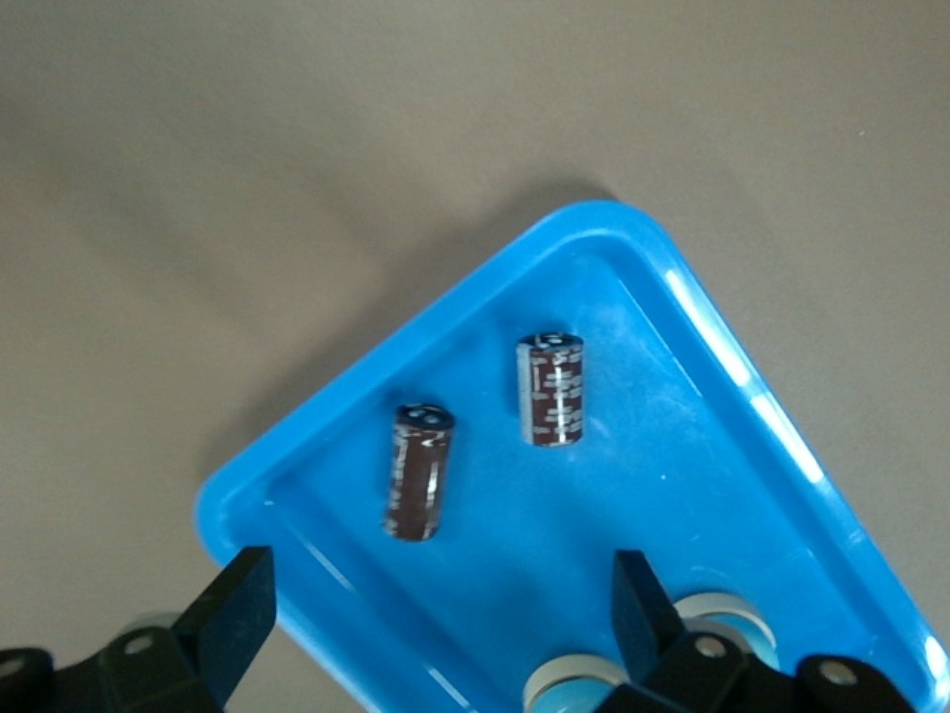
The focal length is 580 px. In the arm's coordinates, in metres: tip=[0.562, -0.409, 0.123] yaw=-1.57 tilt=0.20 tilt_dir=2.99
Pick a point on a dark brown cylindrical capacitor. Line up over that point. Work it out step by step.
Dark brown cylindrical capacitor: pixel (423, 427)
Spot straight below the gripper: (466, 416)
Gap right in the picture: about -0.018 m
Gap up in the picture: about 0.004 m
Picture right, in the arm's axes = (cos(yaw), sin(yaw)) = (cos(-1.57), sin(-1.57)) = (0.001, -1.000)
Picture up, in the arm's axes = (-sin(yaw), cos(yaw)) = (1.000, 0.001)
Move = gap right * picture right + gap up * picture up = -0.018 * (0.001, -1.000) + 0.004 * (1.000, 0.001) = (0.004, 0.018) m
Goal = tip + move = (0.562, -0.409) + (0.004, 0.018) = (0.566, -0.391) m
Length of the move = sqrt(0.004^2 + 0.018^2) = 0.018 m
Lined up before moving (within 0.02 m)? 0.018 < 0.02, so yes
